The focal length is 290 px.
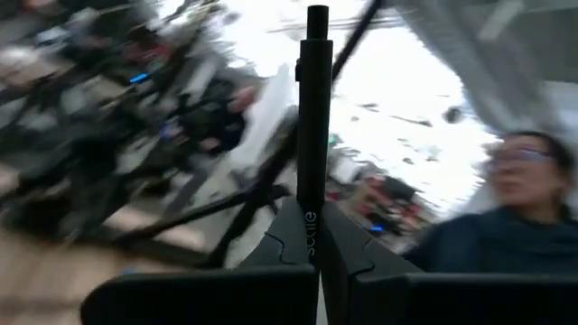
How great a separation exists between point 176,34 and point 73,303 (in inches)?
124.31

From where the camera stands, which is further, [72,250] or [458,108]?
[458,108]

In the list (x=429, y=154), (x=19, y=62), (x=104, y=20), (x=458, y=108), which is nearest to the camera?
(x=19, y=62)

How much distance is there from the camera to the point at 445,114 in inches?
138.44

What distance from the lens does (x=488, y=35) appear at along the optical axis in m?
2.894

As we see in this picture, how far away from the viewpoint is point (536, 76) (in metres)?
2.873

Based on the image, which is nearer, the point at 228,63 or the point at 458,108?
the point at 228,63

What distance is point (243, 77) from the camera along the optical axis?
9.392ft

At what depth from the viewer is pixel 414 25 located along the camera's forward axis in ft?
10.372

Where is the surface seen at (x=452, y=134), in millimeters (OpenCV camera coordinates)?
(2012, -375, 3615)

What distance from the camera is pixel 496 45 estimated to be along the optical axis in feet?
9.512

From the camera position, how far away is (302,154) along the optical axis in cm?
9.5

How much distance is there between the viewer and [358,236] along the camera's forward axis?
0.075 meters

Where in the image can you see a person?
(506,212)

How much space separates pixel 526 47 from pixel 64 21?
4.195 meters

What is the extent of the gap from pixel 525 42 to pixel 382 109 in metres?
1.509

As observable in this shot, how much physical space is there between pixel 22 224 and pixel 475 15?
143.41 inches

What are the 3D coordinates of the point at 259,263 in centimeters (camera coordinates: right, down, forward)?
(-0.7, 2.1, 6.1)
